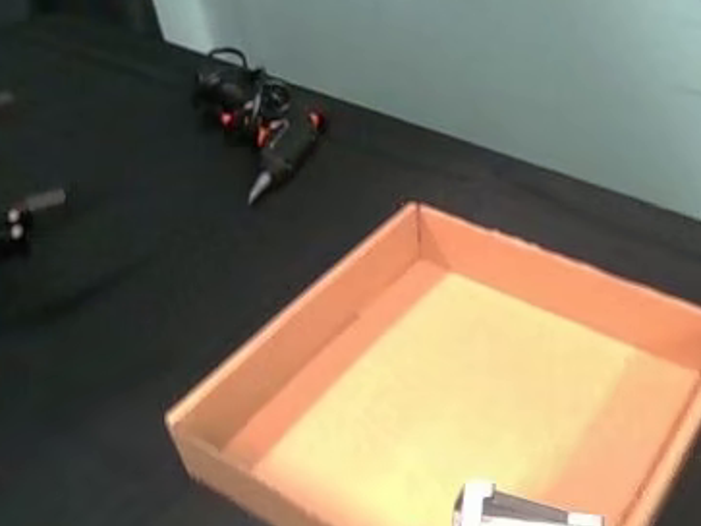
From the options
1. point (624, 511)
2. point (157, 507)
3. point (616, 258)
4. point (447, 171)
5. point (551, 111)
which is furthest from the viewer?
point (551, 111)

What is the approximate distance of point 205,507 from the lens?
0.355 metres

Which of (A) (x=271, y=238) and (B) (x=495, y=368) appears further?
(A) (x=271, y=238)

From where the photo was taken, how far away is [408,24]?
36.46 inches

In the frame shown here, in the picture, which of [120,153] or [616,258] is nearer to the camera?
[616,258]

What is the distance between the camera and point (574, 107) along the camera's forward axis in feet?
2.721

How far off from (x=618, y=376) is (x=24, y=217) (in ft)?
1.029

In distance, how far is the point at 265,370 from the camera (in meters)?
0.391

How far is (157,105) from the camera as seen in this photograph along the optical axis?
0.669 meters

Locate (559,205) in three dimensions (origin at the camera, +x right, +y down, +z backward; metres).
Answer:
(0.143, -0.039, -0.515)

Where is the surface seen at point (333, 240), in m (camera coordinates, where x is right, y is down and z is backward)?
(-0.011, -0.014, -0.508)

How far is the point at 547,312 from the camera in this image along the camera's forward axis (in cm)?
43.6

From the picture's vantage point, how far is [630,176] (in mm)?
828

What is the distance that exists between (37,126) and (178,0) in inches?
23.62

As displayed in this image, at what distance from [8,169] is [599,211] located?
0.444m

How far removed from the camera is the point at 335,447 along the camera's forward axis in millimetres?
374

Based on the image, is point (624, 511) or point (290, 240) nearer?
point (624, 511)

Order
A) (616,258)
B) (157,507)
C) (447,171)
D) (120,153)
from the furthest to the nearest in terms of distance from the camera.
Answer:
(120,153) > (447,171) > (616,258) > (157,507)

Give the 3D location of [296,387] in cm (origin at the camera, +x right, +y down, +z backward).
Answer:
(-2.8, 6.7, -40.5)

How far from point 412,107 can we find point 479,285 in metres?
0.581

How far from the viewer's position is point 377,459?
1.200ft

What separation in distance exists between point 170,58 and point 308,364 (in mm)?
429

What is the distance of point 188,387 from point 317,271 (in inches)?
4.50
